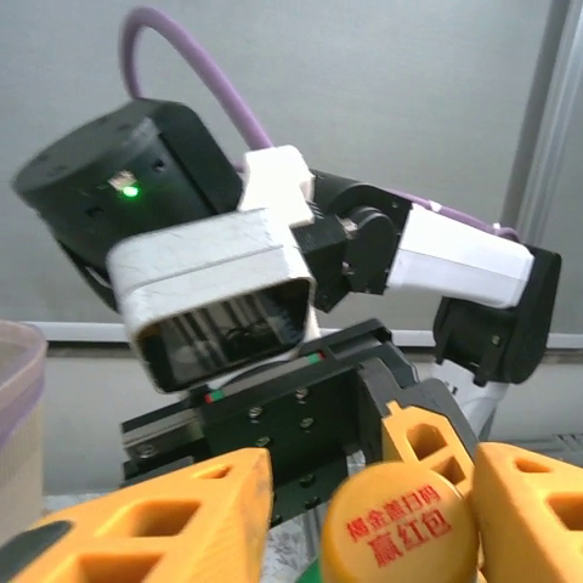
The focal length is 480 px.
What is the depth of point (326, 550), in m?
0.08
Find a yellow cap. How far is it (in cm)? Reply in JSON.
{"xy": [397, 525], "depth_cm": 8.1}
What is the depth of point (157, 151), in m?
0.17
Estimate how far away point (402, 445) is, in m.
0.14
